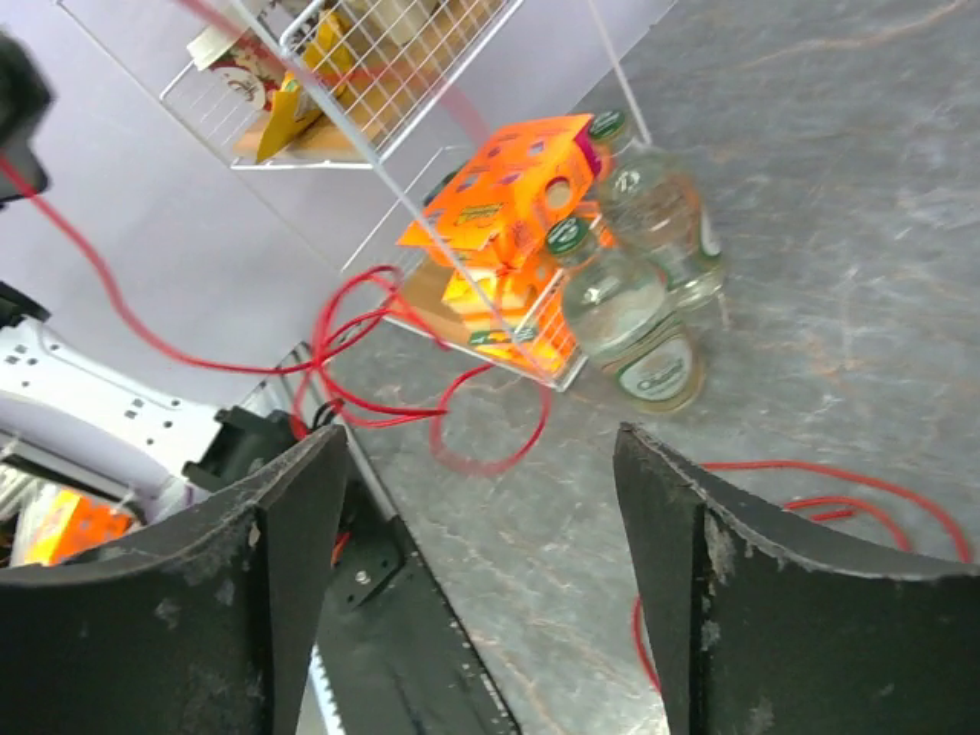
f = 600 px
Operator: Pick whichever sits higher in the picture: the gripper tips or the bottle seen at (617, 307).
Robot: The bottle seen at (617, 307)
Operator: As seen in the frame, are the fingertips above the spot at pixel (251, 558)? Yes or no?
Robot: Yes
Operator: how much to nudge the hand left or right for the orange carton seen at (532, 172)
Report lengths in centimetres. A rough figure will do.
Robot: Right by 4 centimetres
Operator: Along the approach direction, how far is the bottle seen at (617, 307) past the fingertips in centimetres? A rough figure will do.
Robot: 17 centimetres
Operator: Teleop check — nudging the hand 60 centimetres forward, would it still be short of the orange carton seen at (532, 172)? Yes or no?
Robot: No
